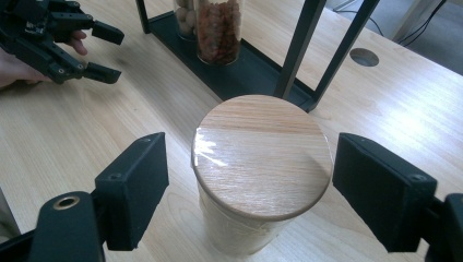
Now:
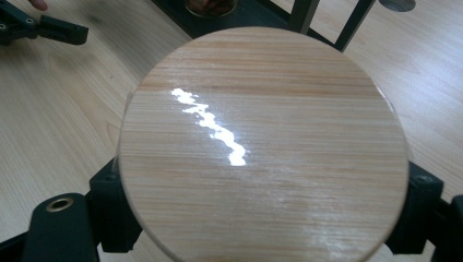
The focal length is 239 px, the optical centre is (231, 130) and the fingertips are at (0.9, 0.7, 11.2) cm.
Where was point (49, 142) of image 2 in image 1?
[83, 160]
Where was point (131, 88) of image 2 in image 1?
[152, 120]
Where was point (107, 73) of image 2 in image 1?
[132, 106]
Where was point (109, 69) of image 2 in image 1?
[134, 103]
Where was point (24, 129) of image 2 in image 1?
[63, 149]
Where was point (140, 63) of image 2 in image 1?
[159, 100]
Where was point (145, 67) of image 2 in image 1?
[163, 102]
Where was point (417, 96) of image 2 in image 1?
[380, 133]
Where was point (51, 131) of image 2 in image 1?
[85, 152]
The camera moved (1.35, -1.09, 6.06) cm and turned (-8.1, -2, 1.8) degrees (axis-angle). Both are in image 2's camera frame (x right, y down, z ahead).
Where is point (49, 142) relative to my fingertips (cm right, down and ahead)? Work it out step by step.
In image 1: (83, 160)
Lens distortion: small
Without the rotation = (83, 160) rotated by (8.1, 2, -1.8) degrees = (96, 130)
Parallax in x = 96 − 49 = 47 px
Pixels from centre = 96 − 231 = -135 px
Depth = (focal length × move right − pixels from centre × move ahead) / parallax = (239 × 1.35 − (-135) × 6.06) / 47 = (322.65 − (-818.1)) / 47 = 1140.75 / 47 = 24.3 cm
Right of the camera ≈ -18.7 cm
Down from the camera ≈ 1.2 cm
From the fingertips = (right, down, depth) − fingertips = (-18.7, 1.2, 24.3) − (0.9, 0.7, 11.2) = (-19.6, 0.5, 13.1) cm
Between the fingers? no
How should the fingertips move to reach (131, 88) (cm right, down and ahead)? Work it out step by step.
In image 1: (152, 120)
Lens distortion: small
Without the rotation = (152, 120) rotated by (8.1, 2, -1.8) degrees = (159, 88)
Parallax in x = 159 − 131 = 28 px
Pixels from centre = 159 − 231 = -72 px
Depth = (focal length × move right − pixels from centre × move ahead) / parallax = (239 × 1.35 − (-72) × 6.06) / 28 = (322.65 − (-436.32)) / 28 = 758.97 / 28 = 27.1 cm
Right of the camera = (x − centre x) × depth / focal length = (131 − 231) × 27.1 / 239 = -11.3 cm
Down from the camera = (y − centre y) × depth / focal length = (88 − 130) × 27.1 / 239 = -4.8 cm
From the fingertips = (right, down, depth) − fingertips = (-11.3, -4.8, 27.1) − (0.9, 0.7, 11.2) = (-12.2, -5.5, 15.9) cm
Between the fingers? no
